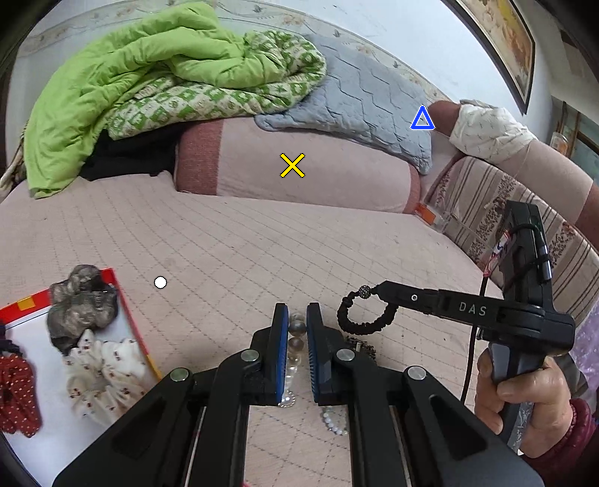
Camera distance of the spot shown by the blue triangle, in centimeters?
Approx. 68.6 cm

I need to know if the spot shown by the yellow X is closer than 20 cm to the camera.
No

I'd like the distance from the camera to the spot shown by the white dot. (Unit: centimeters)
Approx. 25.2 cm

